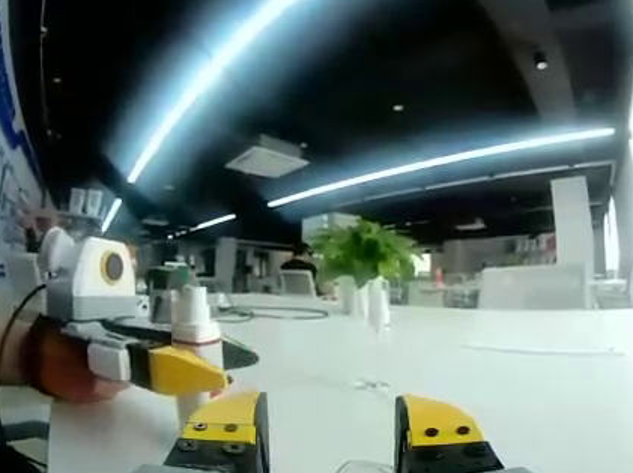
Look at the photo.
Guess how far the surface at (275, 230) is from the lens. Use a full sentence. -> The image puts the surface at (275, 230) at a depth of 5.72 m.
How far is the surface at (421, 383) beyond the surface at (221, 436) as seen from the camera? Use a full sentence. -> The distance from the camera to the surface at (421, 383) exceeds that to the surface at (221, 436) by 0.26 m.
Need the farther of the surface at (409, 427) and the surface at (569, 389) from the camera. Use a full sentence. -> Comparing how far the surface at (409, 427) and the surface at (569, 389) are from the camera, the farther is the surface at (569, 389).
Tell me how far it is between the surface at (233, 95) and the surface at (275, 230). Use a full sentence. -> Between the surface at (233, 95) and the surface at (275, 230), the distance is 3.04 m.
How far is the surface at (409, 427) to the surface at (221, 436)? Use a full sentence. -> Measured in 3D, the distance from the surface at (409, 427) to the surface at (221, 436) is 0.05 m.
